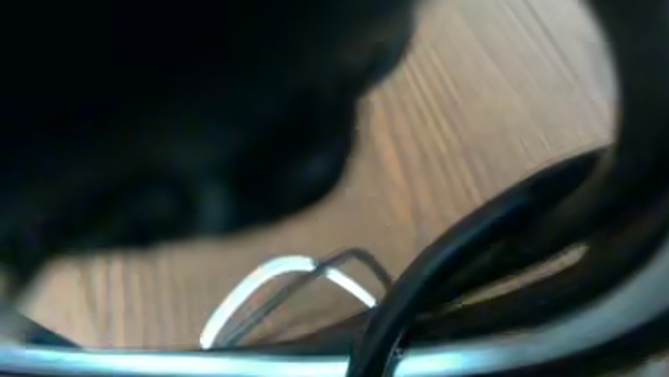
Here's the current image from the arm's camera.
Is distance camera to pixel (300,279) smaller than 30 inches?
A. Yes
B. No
A.
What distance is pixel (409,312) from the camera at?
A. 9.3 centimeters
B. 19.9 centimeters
A.
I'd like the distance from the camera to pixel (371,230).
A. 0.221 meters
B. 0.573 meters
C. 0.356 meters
C.
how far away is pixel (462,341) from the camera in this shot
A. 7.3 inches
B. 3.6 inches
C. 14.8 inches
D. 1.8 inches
B.
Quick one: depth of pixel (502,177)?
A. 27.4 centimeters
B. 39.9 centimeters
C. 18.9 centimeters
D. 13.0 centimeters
B.
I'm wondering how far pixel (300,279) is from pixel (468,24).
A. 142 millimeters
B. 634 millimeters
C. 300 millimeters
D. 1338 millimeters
C.
